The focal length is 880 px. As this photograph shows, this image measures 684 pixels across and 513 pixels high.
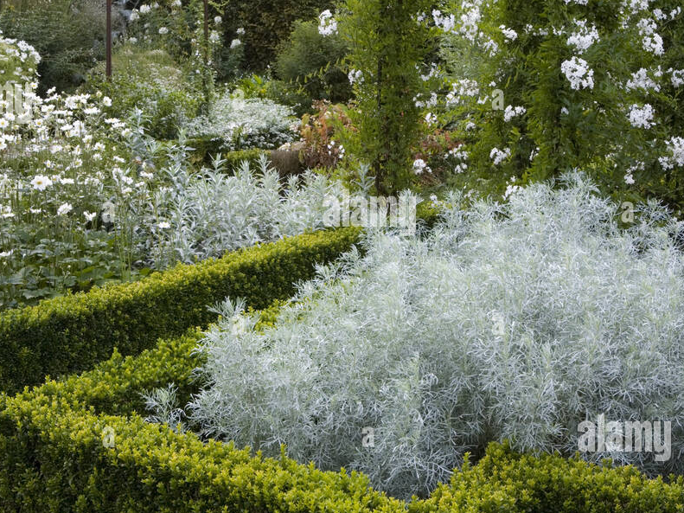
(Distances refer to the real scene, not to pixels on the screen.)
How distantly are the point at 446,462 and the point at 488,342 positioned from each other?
1.38ft

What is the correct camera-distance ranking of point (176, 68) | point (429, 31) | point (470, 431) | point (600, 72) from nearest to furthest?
point (470, 431) → point (600, 72) → point (429, 31) → point (176, 68)

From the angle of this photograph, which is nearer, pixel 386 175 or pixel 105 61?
pixel 386 175

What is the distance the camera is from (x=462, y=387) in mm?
3004

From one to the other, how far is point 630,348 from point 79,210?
3704 millimetres

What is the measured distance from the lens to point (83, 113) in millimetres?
8389

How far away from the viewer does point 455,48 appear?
9256mm

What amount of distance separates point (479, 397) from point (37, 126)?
3.90 metres

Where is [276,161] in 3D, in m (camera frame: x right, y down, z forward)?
(-0.68, -0.99, 9.10)

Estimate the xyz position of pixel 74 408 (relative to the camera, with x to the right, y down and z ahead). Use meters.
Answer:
(-0.93, 0.53, 3.08)

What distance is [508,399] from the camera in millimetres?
2818

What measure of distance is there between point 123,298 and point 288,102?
7945mm

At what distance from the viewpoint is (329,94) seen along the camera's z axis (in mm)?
12285

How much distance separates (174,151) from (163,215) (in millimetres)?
1855

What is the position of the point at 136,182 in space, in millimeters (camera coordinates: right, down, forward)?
(-1292, -462, 5549)

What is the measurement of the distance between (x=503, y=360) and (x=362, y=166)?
10.0 feet

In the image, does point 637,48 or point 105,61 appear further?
point 105,61

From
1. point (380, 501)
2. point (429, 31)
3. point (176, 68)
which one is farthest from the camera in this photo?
point (176, 68)

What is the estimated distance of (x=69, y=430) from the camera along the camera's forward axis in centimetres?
290

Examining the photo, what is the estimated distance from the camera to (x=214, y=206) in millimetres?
5754

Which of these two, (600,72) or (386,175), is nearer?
(600,72)

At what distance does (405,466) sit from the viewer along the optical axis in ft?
8.89

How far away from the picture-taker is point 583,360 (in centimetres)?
294
